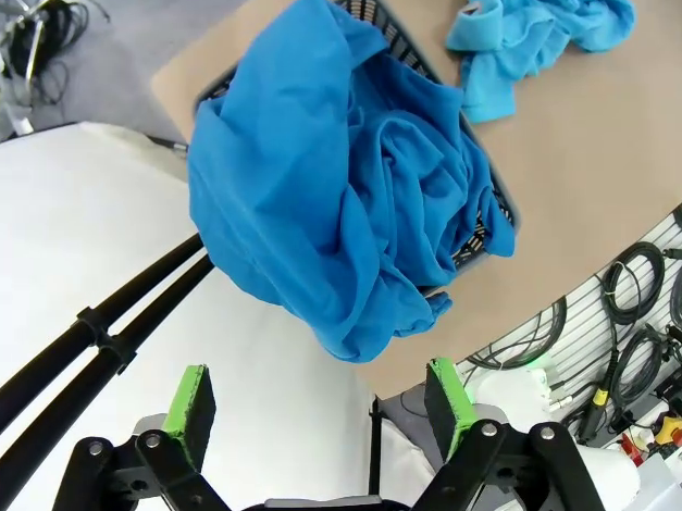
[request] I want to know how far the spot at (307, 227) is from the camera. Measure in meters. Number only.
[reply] 0.264
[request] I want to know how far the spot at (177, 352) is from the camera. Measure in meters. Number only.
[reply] 0.646
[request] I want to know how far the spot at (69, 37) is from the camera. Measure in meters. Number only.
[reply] 1.192
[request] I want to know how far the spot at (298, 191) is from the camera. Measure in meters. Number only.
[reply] 0.250
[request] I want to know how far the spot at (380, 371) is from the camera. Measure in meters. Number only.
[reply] 0.585
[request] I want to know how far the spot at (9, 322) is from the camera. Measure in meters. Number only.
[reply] 0.472
